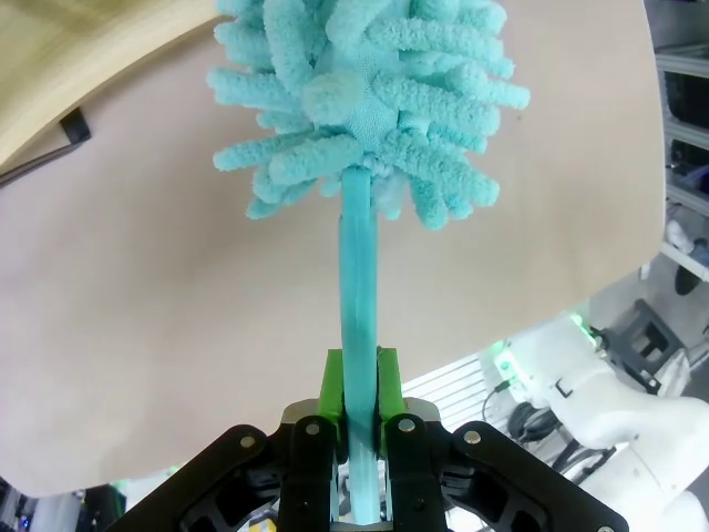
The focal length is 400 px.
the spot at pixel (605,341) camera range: 699 millimeters
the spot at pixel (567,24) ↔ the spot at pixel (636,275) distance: 1915 millimeters
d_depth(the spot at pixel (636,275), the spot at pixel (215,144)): 1422 millimeters
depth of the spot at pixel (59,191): 300 millimeters
